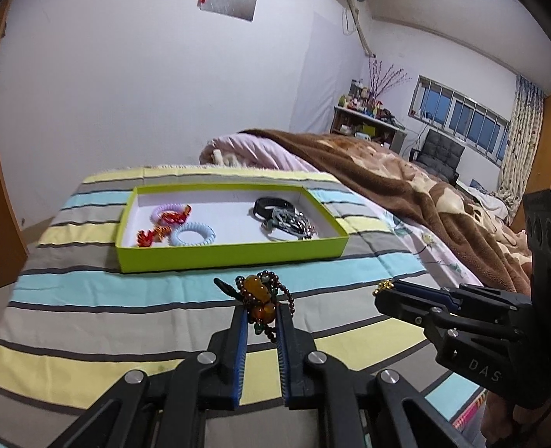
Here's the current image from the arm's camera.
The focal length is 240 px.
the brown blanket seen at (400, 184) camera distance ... 0.77 m.
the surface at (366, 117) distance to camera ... 2.21 m.
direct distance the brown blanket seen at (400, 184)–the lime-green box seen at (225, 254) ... 0.75 m.
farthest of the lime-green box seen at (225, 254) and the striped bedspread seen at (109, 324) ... The lime-green box.
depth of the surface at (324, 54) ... 1.79 m.
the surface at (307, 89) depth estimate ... 1.90 m.
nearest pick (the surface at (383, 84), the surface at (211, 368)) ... The surface at (211, 368).
